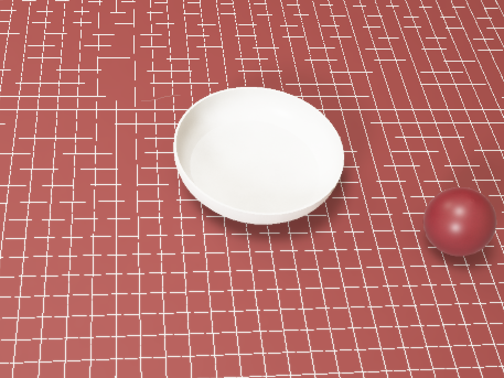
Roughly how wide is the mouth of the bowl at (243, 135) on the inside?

10.0 cm

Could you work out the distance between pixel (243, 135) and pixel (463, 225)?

14.6 cm

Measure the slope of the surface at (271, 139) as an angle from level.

0°

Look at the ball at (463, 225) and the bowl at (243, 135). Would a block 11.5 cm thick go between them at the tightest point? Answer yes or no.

no

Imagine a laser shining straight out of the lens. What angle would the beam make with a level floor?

50°

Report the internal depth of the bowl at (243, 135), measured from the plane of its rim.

1.9 cm

